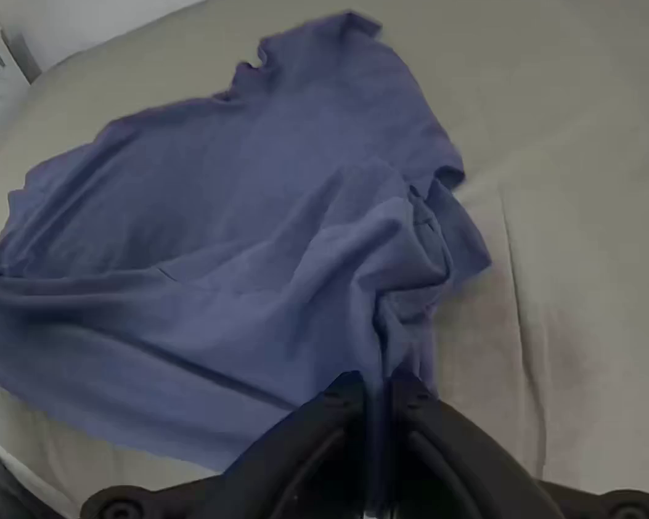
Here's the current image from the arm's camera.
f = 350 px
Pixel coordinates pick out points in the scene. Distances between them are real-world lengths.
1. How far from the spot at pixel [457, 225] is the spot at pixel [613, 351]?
12.0 cm
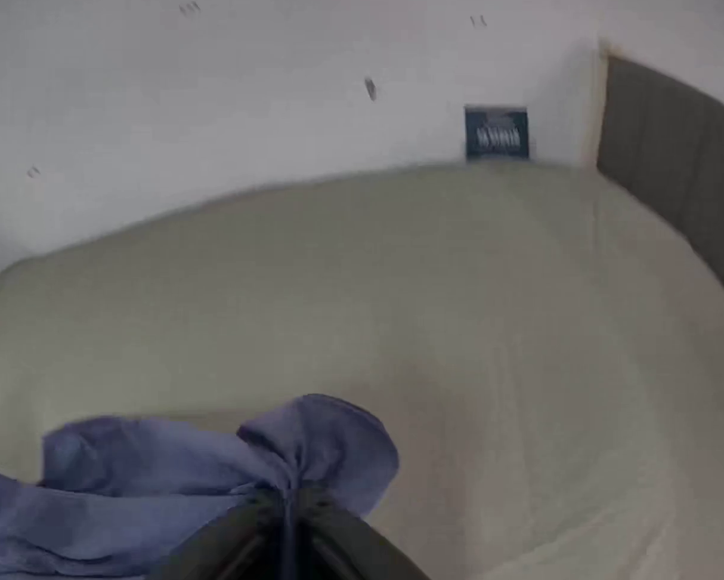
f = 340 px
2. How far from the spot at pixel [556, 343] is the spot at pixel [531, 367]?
5.4 cm
